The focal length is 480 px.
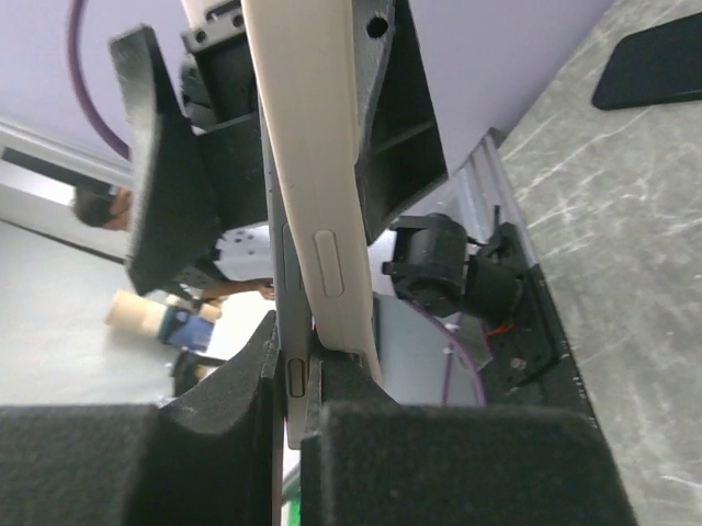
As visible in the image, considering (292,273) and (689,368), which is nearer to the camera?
(292,273)

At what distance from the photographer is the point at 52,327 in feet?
9.000

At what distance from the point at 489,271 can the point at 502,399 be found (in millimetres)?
129

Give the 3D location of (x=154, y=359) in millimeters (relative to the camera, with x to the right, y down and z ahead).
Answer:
(-1215, 598, 2855)

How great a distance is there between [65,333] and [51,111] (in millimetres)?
2505

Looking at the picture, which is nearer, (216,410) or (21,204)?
(216,410)

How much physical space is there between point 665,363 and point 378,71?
0.316 metres

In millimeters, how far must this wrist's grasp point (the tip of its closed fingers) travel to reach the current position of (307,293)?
60

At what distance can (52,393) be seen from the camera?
2.507 m

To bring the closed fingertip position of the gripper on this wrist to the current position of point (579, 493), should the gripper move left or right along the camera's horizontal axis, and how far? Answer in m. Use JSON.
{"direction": "right", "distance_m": 0.030}

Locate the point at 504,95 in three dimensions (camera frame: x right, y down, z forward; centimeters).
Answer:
(21.1, -23.2, 67.2)

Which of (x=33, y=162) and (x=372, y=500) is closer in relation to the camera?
(x=372, y=500)

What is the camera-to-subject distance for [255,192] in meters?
0.233

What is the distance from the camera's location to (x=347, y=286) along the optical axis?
90 mm

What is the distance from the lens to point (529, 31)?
0.612 metres

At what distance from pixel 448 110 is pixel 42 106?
0.608m

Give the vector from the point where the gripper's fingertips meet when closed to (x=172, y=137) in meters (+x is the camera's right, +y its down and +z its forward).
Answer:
(-0.062, -0.072, 0.051)

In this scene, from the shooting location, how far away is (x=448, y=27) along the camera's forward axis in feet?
2.004

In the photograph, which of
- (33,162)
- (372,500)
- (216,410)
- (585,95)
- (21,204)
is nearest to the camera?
(372,500)

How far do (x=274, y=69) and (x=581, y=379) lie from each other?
1.379 feet

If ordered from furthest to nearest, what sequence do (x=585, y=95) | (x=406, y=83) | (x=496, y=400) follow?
(x=585, y=95) → (x=496, y=400) → (x=406, y=83)

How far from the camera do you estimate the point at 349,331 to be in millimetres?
99

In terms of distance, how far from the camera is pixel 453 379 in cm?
57.7

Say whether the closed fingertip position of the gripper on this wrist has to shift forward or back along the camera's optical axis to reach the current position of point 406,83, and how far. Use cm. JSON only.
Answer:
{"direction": "forward", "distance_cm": 3.9}

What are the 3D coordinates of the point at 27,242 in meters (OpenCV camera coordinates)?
(-2.168, -0.136, 3.037)

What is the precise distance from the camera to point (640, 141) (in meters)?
0.443

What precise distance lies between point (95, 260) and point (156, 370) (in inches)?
37.43
